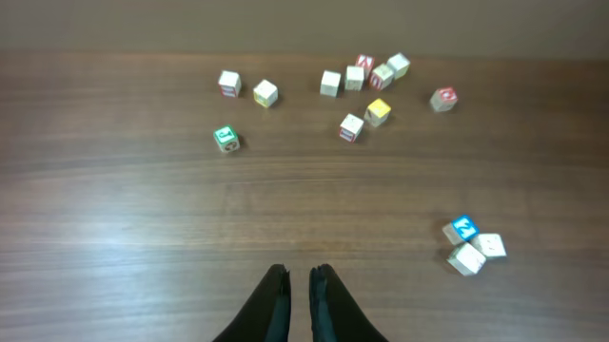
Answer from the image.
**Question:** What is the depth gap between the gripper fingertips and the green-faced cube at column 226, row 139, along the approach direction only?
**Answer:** 38.4 cm

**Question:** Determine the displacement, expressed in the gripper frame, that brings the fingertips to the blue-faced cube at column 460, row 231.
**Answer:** right 21.8 cm, down 19.3 cm, forward 28.0 cm

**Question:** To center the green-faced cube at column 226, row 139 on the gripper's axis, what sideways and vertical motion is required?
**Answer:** left 12.2 cm, down 9.4 cm

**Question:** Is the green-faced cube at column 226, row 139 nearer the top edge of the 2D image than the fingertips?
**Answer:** yes

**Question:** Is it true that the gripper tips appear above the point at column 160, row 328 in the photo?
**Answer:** yes

